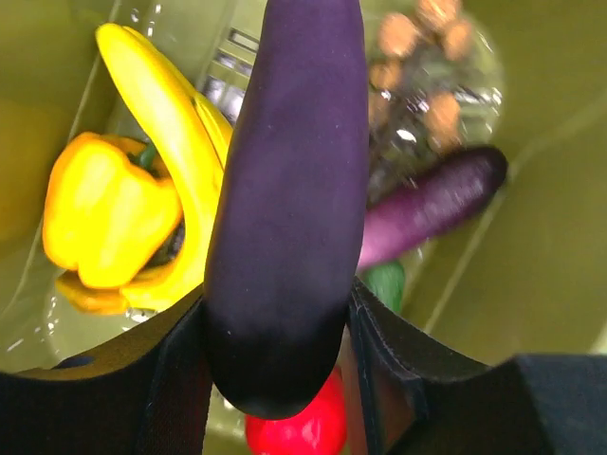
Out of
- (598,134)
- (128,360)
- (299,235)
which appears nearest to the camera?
(128,360)

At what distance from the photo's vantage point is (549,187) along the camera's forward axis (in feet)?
0.723

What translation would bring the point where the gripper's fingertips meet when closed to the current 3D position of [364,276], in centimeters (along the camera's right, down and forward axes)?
(5.0, 1.3, 12.9)

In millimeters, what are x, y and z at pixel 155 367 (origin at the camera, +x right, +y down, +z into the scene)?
(-27, 26, 75)

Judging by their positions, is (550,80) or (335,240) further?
(550,80)

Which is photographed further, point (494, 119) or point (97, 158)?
point (494, 119)

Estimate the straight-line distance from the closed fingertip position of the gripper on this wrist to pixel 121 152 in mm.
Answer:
132

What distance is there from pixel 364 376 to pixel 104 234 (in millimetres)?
181

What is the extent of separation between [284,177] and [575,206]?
6.61 inches

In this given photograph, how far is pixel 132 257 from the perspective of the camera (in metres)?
0.231

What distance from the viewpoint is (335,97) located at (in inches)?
4.58

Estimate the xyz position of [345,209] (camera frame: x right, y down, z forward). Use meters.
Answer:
(0.011, -0.005, 0.111)

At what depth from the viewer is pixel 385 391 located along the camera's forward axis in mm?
69

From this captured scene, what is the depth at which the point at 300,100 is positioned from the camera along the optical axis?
0.113 metres

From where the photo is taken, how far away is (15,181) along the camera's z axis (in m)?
0.208

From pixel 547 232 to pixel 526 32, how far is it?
0.125m

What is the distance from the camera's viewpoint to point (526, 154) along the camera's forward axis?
0.244m

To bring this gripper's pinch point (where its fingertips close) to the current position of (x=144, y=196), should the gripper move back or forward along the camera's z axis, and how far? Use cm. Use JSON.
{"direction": "forward", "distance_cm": 7.2}

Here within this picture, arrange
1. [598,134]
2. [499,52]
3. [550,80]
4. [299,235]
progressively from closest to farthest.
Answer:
[299,235], [598,134], [550,80], [499,52]

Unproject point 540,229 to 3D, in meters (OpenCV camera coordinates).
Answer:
(0.125, 0.001, 0.217)

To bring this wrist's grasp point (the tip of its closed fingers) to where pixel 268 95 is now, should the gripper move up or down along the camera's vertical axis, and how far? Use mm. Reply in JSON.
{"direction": "up", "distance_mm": 58}

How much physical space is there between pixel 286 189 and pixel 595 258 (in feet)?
0.516

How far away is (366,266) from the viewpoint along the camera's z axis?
267 millimetres

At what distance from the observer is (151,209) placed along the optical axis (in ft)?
0.733

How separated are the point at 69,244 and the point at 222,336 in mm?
158

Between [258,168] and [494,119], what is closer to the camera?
[258,168]

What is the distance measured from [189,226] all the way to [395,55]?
16.3 centimetres
